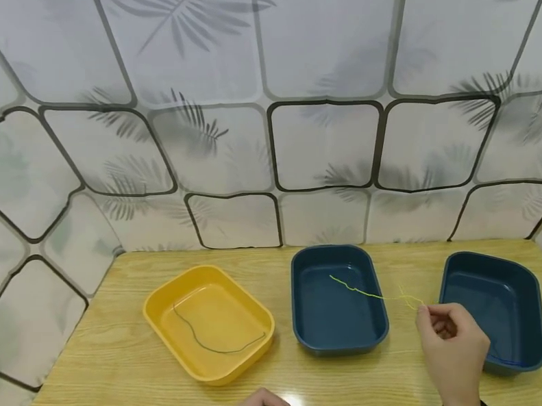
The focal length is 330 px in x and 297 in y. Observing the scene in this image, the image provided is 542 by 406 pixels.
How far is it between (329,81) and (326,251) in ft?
1.214

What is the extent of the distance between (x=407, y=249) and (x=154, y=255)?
602mm

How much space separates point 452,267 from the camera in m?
0.639

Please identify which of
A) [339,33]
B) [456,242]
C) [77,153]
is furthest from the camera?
[456,242]

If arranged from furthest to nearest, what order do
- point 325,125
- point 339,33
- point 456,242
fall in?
point 456,242, point 325,125, point 339,33

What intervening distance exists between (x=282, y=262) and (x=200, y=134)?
36.4cm

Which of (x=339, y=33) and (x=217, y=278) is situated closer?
(x=339, y=33)

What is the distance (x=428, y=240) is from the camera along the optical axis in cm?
74.4

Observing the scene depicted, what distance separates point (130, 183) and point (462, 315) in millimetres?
610

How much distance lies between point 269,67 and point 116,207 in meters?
0.445

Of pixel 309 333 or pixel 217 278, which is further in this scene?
pixel 217 278

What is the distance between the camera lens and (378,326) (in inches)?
23.51

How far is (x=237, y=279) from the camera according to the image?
0.712 meters

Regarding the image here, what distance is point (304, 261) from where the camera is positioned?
712 mm

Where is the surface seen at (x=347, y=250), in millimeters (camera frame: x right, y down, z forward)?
(162, 112, 682)

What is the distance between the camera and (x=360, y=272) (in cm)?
67.4

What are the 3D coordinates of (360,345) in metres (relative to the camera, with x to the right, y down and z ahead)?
(0.163, 0.287, 0.572)

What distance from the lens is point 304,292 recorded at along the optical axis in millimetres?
661

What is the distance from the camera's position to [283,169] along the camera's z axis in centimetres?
63.3

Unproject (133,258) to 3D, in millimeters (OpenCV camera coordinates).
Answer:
(-323, 148, 810)

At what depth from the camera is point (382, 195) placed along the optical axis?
0.651 meters

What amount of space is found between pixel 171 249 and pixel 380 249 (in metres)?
0.501

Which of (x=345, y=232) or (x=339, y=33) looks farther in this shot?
(x=345, y=232)
